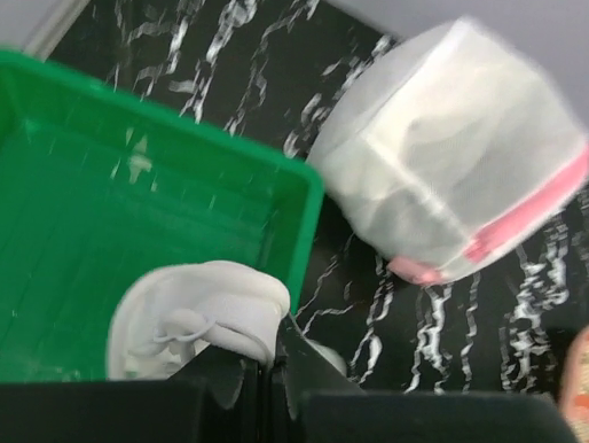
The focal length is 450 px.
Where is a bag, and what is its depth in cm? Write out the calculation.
Location: (452, 148)
Edges: (372, 64), (524, 238)
Span in the image = √((524 − 372)² + (238 − 64)²) = 231 px
Real span ≈ 16.5 cm
Depth = focal length × real span / span in the image = 450 × 16.5 / 231 = 32.1 cm
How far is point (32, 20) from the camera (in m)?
0.371
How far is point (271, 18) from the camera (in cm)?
44.7
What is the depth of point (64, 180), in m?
0.337
